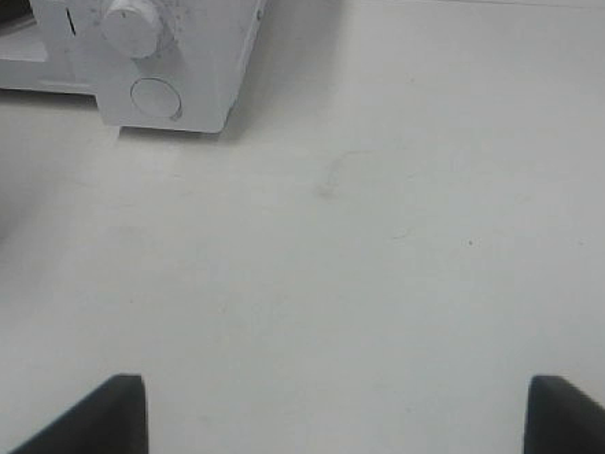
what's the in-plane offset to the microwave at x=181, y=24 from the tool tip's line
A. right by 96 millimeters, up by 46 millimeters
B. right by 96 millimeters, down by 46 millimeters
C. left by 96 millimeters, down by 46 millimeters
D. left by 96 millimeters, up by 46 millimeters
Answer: D
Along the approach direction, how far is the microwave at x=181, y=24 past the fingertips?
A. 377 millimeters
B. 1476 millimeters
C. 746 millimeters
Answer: A
